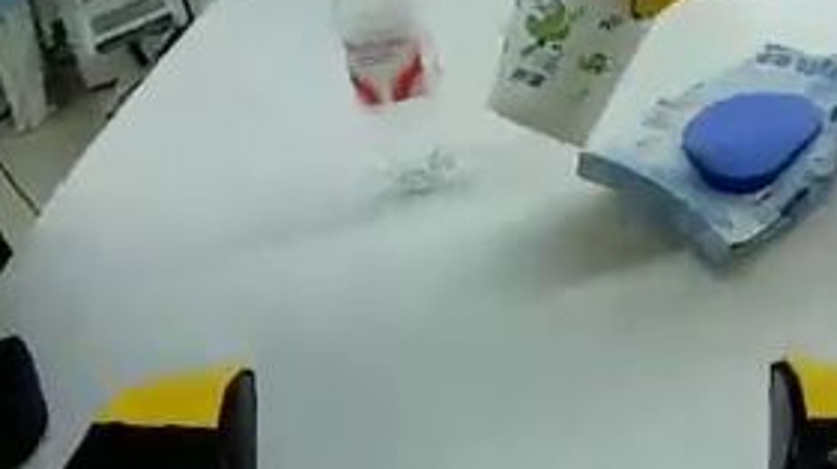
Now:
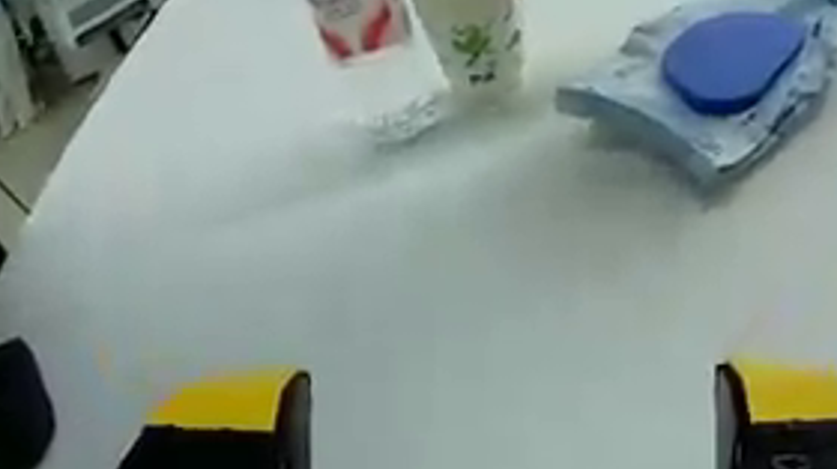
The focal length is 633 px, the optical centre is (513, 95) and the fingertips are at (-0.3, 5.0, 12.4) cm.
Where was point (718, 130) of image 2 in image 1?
[732, 207]
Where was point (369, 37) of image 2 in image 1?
[399, 87]
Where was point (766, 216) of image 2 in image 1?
[775, 293]
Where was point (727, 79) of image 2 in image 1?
[745, 157]
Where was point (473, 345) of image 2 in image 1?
[477, 395]
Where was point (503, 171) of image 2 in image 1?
[517, 232]
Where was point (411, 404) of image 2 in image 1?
[409, 446]
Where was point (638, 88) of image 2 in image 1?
[657, 160]
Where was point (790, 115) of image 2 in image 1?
[803, 197]
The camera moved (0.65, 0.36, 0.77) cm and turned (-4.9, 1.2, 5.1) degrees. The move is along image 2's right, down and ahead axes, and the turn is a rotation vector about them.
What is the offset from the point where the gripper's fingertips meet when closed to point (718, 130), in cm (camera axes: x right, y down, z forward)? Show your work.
In image 1: (732, 207)
Lens distortion: small
Without the rotation = (732, 207) rotated by (4.9, -1.2, -5.1) degrees = (722, 132)
Disparity in x = 722 − 718 = 4 px, too small to triangulate
Depth by eye ≈ 31.4 cm
Right of the camera ≈ 10.6 cm
Down from the camera ≈ 1.8 cm
From the fingertips = (right, down, depth) − fingertips = (10.6, 1.8, 31.4) − (-0.3, 5.0, 12.4) = (10.9, -3.2, 19.0) cm
Would the fingertips close on that exact spot? no
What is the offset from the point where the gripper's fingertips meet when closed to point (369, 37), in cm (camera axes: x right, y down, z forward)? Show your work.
In image 1: (399, 87)
Lens distortion: too large to triangulate
Depth by eye ≈ 35.1 cm
Right of the camera ≈ -8.2 cm
Down from the camera ≈ -3.3 cm
From the fingertips = (right, down, depth) − fingertips = (-8.2, -3.3, 35.1) − (-0.3, 5.0, 12.4) = (-7.9, -8.3, 22.7) cm
Would the fingertips close on that exact spot? no
